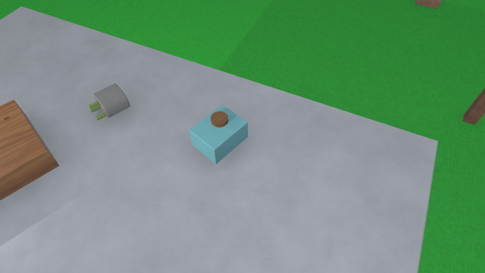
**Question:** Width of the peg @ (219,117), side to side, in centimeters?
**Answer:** 2.5 cm

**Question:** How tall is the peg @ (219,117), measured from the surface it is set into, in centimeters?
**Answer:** 0.7 cm

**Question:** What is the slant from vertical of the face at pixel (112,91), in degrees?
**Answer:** 90 deg

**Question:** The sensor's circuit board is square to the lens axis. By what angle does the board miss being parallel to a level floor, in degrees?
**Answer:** 37 deg

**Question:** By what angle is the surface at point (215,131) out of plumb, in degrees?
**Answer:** 89 deg

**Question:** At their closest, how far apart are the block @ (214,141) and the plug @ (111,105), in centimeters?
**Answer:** 12.9 cm

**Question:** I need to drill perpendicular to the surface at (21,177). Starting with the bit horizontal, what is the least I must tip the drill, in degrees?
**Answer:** 0 deg

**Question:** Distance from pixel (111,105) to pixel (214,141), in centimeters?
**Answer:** 18.3 cm

